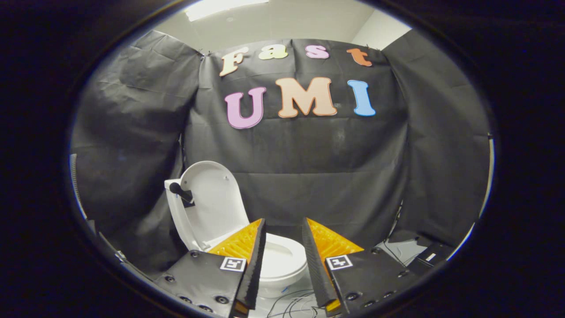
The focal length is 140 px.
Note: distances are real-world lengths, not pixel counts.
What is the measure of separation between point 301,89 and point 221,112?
0.550 m

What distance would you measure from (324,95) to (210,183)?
0.830 m

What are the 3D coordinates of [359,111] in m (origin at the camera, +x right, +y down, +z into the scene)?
(0.454, -0.375, 0.748)

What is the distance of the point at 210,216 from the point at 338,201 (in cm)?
72.3

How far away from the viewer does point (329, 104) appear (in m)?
0.760

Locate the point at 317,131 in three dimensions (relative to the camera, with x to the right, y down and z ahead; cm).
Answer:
(18.3, -21.8, 80.0)

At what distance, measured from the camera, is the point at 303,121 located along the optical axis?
0.801 m

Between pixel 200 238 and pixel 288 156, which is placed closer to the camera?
pixel 200 238

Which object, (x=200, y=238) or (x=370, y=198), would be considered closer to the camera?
(x=200, y=238)

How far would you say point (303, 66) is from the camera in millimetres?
746

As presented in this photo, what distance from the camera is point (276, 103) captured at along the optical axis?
0.801 metres

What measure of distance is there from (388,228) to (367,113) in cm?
95.7

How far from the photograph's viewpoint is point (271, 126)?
0.826 meters

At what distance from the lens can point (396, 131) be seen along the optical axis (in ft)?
2.422

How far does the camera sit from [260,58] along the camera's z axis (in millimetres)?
763

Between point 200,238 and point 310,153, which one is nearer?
point 200,238

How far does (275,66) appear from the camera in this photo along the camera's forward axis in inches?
30.03

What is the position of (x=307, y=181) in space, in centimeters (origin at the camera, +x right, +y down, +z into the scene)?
(13.0, 11.1, 84.3)

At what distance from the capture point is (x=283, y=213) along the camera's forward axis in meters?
0.877

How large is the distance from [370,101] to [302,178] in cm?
72.9

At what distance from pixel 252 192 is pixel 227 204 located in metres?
0.251
